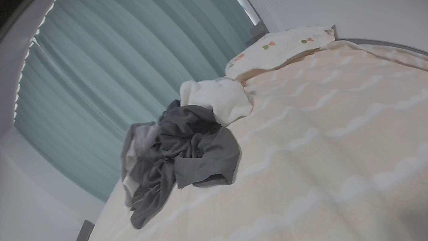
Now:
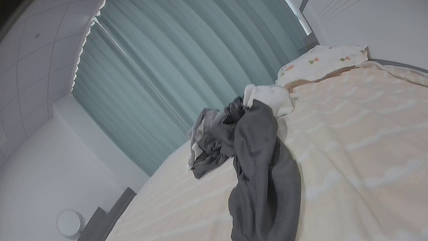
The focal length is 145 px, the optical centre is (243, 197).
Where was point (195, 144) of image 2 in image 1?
[127, 177]
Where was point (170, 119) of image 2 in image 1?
[115, 137]
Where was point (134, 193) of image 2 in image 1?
[92, 226]
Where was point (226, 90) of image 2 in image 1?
[172, 95]
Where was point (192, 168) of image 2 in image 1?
[131, 209]
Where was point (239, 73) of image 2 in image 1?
[184, 75]
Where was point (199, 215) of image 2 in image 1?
out of view
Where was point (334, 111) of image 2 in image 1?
[320, 105]
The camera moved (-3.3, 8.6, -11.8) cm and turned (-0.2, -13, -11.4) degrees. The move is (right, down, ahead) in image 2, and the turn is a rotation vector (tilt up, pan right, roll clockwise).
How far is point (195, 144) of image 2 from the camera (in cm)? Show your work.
Same point in image 1: (127, 177)
Lens distortion: too large to triangulate
Depth: about 47.4 cm
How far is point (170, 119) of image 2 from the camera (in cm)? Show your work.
Same point in image 1: (115, 137)
Lens distortion: too large to triangulate
Depth: about 172.3 cm
